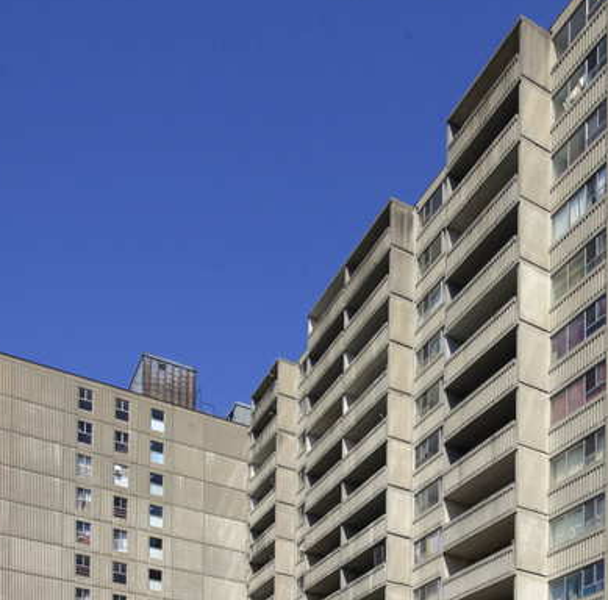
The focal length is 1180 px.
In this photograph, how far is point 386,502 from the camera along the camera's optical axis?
211 feet

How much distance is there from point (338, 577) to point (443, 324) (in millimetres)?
21970

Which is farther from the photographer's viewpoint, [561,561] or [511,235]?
[511,235]

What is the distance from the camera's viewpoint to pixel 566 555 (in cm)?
4846

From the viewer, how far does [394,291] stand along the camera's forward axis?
68.7 metres

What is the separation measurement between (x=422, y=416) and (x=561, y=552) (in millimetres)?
17230

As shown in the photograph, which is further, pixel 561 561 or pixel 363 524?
pixel 363 524

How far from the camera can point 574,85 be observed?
55201 millimetres

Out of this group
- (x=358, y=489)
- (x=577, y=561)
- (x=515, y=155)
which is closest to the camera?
(x=577, y=561)

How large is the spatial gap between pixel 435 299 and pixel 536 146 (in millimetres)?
12706

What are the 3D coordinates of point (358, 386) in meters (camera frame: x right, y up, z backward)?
(3.53, -5.59, -75.75)

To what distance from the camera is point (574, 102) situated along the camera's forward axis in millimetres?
54796

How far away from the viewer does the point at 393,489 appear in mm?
64394

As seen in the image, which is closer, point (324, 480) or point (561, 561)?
point (561, 561)

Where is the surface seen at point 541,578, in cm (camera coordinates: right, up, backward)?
(1021, -1200, -4947)

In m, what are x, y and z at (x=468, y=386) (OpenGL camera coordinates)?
(8.45, -4.46, -60.15)

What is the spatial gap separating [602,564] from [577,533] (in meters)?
2.56

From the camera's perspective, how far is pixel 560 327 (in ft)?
173

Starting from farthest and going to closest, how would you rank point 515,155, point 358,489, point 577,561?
point 358,489
point 515,155
point 577,561

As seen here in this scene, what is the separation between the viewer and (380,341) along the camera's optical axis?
70.4 m

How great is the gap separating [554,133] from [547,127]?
1.67 ft

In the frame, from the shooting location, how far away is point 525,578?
49159 millimetres

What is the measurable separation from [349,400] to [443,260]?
1620 cm
